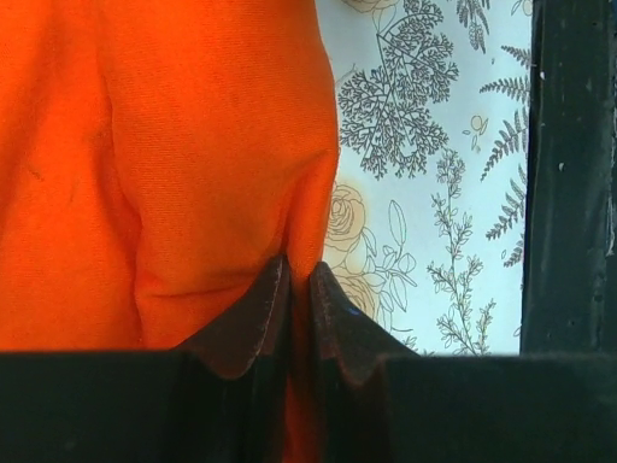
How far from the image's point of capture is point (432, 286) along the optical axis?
0.723 feet

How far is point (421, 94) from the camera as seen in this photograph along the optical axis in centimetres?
21.2

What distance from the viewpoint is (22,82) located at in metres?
0.126

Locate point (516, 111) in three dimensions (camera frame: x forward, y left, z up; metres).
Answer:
(0.241, -0.107, 0.062)

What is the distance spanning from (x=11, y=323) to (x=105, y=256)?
0.031 metres

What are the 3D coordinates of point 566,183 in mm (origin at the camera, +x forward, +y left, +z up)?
(263, -145, 27)

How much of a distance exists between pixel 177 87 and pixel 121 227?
48 mm

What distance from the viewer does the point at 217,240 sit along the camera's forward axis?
0.421 feet

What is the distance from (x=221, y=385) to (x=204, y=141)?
0.288 ft

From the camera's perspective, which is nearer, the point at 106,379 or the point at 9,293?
the point at 106,379

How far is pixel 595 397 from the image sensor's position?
1.29 inches

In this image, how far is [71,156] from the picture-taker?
0.134 metres

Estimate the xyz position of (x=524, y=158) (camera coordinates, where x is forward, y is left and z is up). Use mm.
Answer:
(246, -113, 38)

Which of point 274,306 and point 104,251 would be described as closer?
point 274,306

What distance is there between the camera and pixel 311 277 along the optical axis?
0.131 metres

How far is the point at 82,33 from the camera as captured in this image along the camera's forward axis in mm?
133

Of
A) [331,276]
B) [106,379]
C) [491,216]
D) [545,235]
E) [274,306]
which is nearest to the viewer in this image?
[106,379]

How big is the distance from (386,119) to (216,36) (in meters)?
0.104

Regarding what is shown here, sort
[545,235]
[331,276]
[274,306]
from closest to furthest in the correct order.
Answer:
[274,306]
[331,276]
[545,235]

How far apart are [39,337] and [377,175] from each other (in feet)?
0.452

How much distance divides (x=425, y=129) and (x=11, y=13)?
162 mm

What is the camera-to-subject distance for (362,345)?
0.083 m

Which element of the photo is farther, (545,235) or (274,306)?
(545,235)
